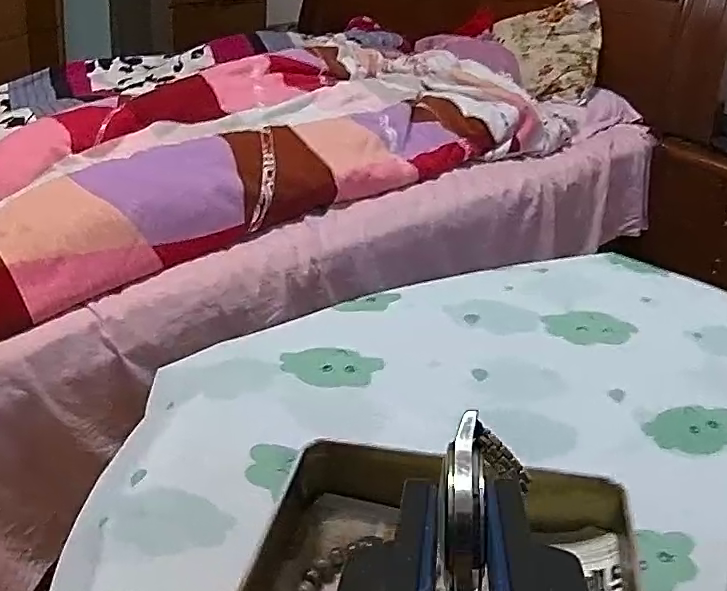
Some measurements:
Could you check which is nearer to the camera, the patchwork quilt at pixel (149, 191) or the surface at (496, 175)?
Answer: The patchwork quilt at pixel (149, 191)
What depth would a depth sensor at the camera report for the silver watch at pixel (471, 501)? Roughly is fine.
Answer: 4 in
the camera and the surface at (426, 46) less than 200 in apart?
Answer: Yes
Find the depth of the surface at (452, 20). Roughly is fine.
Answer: 83 in
